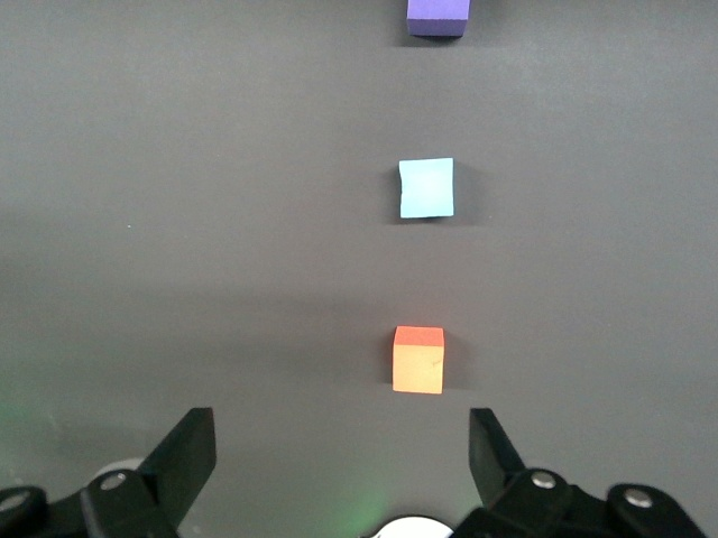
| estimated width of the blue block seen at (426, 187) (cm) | 5.9 |
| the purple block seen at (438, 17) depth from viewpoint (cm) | 43.1 |
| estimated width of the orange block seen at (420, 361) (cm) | 6.2 |
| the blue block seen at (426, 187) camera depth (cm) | 48.0 |
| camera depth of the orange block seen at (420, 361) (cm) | 52.3 |
